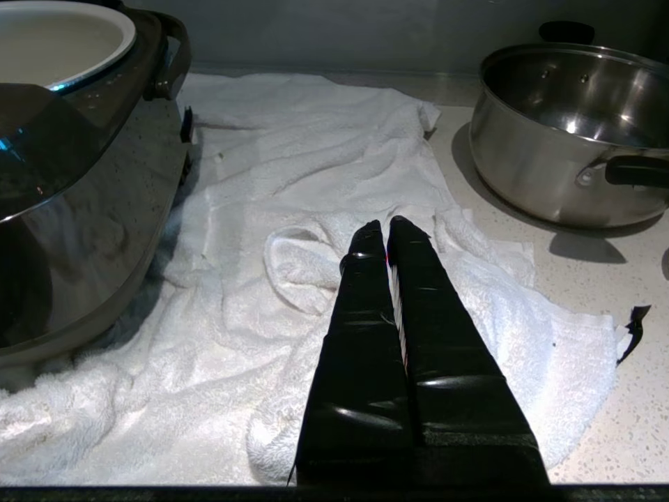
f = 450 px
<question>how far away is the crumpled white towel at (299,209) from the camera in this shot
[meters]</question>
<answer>0.459 m</answer>
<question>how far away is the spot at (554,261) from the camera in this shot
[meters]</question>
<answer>0.428 m</answer>
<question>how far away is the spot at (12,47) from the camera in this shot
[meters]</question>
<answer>0.443 m</answer>
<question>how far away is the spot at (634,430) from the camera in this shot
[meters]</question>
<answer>0.311 m</answer>
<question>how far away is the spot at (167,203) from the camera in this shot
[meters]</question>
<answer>0.388 m</answer>
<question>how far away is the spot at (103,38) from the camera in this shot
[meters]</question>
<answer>0.413 m</answer>
